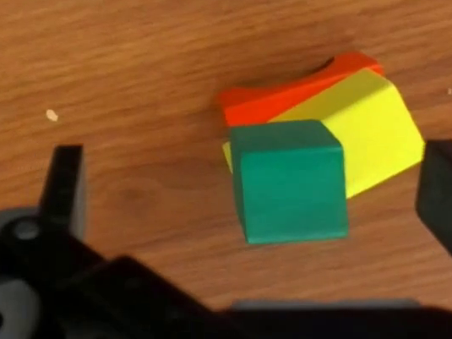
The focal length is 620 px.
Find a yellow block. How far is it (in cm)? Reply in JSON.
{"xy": [362, 111], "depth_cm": 19.5}
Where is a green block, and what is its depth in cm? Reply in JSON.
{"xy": [287, 153], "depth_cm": 16.4}
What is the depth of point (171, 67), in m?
0.258
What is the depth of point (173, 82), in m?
0.259
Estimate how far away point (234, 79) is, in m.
0.258
